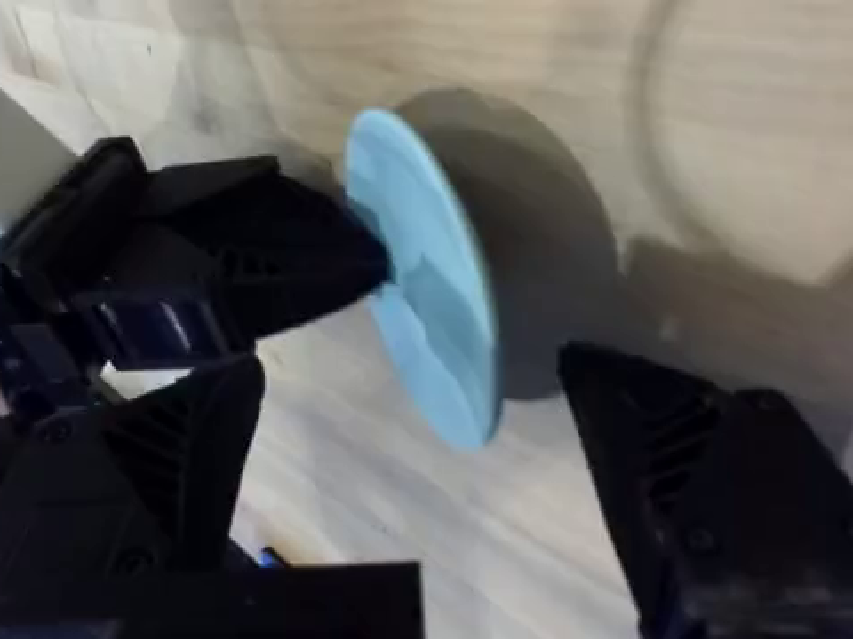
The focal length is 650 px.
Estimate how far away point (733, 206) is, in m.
0.161
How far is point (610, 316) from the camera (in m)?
0.199
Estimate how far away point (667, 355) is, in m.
0.191
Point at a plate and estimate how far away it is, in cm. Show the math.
Location: (432, 293)
Endpoints: (384, 111), (469, 448)
Apparent span = √((469 - 384)² + (448 - 111)²) = 348 px
True span ≈ 10.7 cm
Depth = focal length × true span / apparent span = 650 × 10.7 / 348 = 20.0 cm
